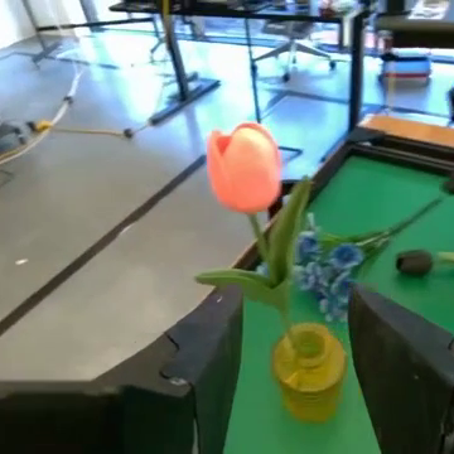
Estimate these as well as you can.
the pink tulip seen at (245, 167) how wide About 3.7cm across.
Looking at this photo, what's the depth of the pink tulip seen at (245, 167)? Approximately 20.0cm.
